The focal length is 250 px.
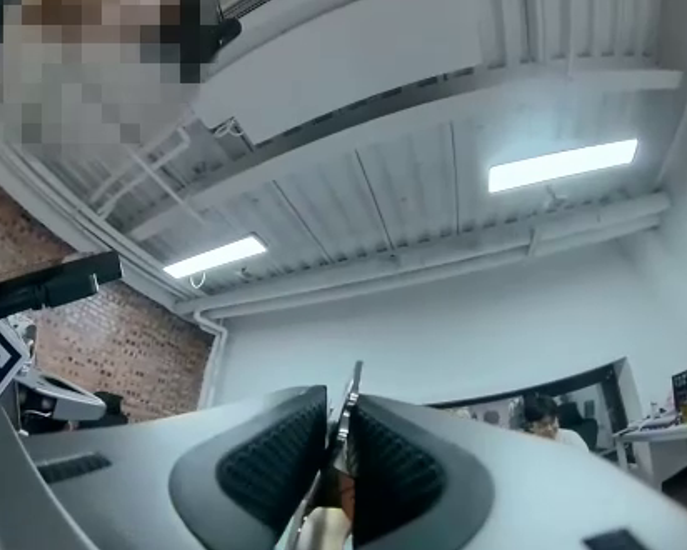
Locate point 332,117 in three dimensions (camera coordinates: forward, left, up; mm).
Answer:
(1442, 70, 1021)

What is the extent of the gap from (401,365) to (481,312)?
3.076 feet

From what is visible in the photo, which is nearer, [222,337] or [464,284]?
[464,284]

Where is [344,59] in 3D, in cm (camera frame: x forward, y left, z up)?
(95.1, -0.5, 102.6)

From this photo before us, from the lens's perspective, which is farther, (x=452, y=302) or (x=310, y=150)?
(x=452, y=302)

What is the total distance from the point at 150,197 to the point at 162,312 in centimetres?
150.9

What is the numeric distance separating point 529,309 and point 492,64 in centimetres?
209.0

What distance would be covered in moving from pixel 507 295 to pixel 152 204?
3.591 metres

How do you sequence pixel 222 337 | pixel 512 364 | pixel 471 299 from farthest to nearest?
pixel 222 337 > pixel 471 299 > pixel 512 364

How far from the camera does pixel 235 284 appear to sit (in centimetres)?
317.9

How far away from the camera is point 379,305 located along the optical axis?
107.42 inches

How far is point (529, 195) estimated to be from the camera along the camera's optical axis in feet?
6.487

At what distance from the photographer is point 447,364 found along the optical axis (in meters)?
2.188

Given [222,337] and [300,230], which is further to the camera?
[222,337]

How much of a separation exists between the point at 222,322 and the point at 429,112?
11.430ft

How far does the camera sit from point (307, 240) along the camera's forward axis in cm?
254.1

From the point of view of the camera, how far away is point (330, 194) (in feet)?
6.682

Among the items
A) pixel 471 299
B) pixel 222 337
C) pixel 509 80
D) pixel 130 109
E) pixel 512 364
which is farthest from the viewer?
pixel 222 337

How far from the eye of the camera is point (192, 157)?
5.393 feet

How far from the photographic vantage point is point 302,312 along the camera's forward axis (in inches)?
120.53

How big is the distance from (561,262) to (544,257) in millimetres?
186

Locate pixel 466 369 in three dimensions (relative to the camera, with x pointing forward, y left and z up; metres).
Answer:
(2.102, -1.109, -0.870)

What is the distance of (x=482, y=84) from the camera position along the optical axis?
1090mm
